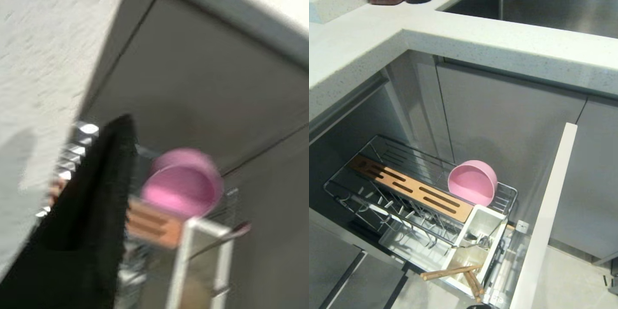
The surface at (141, 209) and the surface at (16, 32) are 364 millimeters apart.
The surface at (45, 23) appears at a camera distance of 331 millimeters.
The photo places the surface at (16, 32) at a depth of 318 millimeters.
